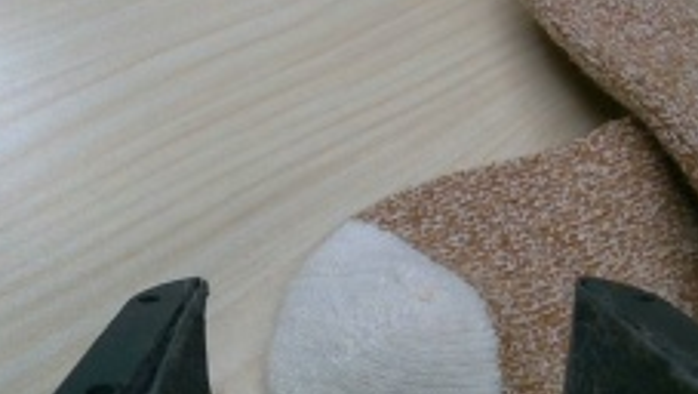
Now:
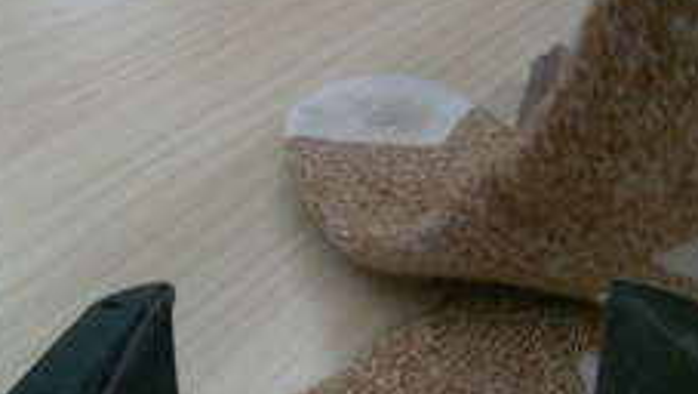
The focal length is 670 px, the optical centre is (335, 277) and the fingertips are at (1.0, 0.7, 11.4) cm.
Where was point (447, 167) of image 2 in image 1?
[687, 1]
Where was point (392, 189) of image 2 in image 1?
[635, 12]
